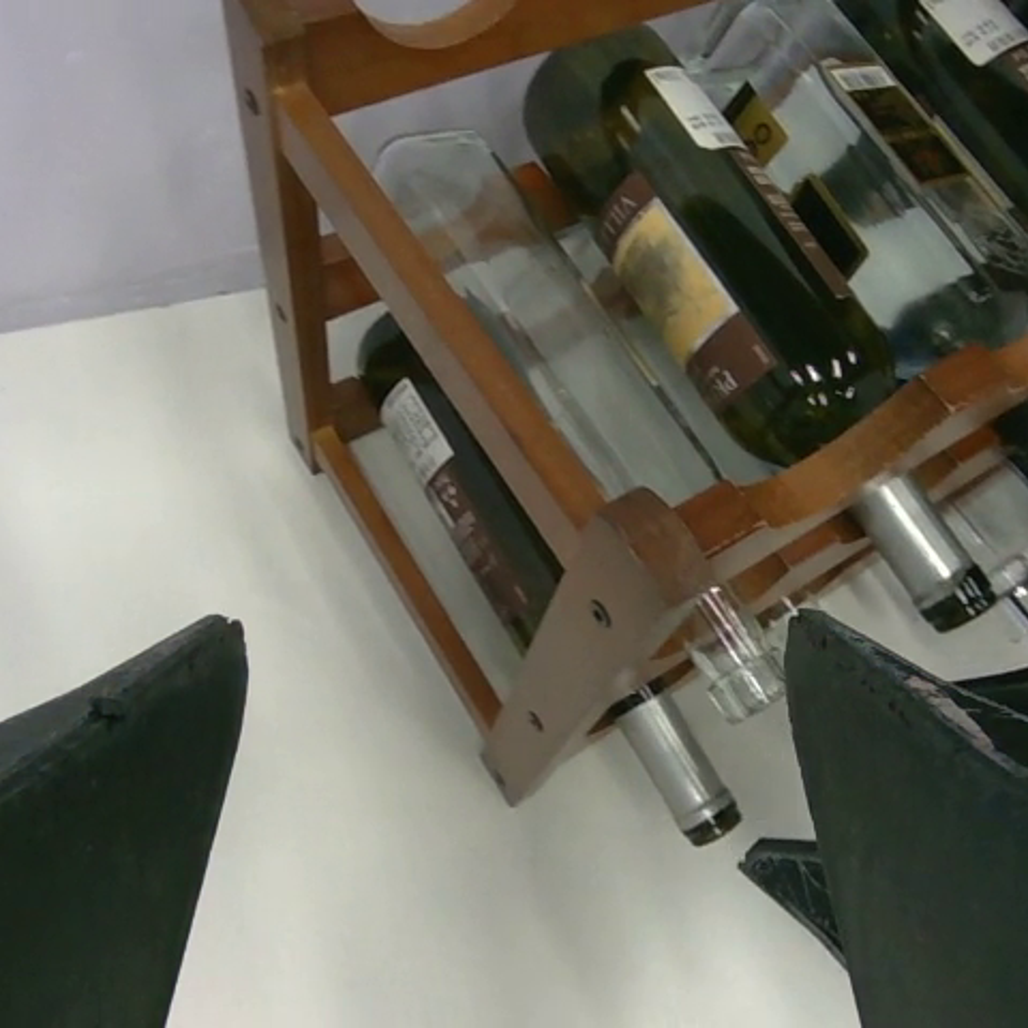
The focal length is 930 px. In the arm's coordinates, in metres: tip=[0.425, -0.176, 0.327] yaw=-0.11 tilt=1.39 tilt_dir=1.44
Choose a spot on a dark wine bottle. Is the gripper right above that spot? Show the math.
Dark wine bottle: at (512, 566)
Where the gripper would land: (429, 891)
Gap right in the picture ≈ 0.029 m
Gap up in the picture ≈ 0.130 m
Picture right, in the arm's axes = (cos(yaw), sin(yaw)) = (cos(-0.11), sin(-0.11)) = (0.994, -0.110)
Picture up, in the arm's axes = (-sin(yaw), cos(yaw)) = (0.110, 0.994)
Move = gap right · picture right + gap up · picture up = 0.029 · (0.994, -0.110) + 0.130 · (0.110, 0.994) = (0.043, 0.126) m
New position = tip + move = (0.425, -0.176) + (0.043, 0.126) = (0.468, -0.050) m
Distance to move = √(0.043² + 0.126²) = 0.133 m
Lined up (within 0.02 m)? 0.133 ≥ 0.02, so no
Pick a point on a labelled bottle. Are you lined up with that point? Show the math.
Labelled bottle: at (866, 165)
Where the gripper would land: (429, 891)
Gap right in the picture ≈ 0.168 m
Gap up in the picture ≈ 0.271 m
Picture right, in the arm's axes = (cos(yaw), sin(yaw)) = (cos(-0.11), sin(-0.11)) = (0.994, -0.110)
Picture up, in the arm's axes = (-sin(yaw), cos(yaw)) = (0.110, 0.994)
Move = gap right · picture right + gap up · picture up = 0.168 · (0.994, -0.110) + 0.271 · (0.110, 0.994) = (0.197, 0.251) m
New position = tip + move = (0.425, -0.176) + (0.197, 0.251) = (0.622, 0.075) m
Distance to move = √(0.197² + 0.251²) = 0.319 m
Lined up (within 0.02 m)? 0.319 ≥ 0.02, so no
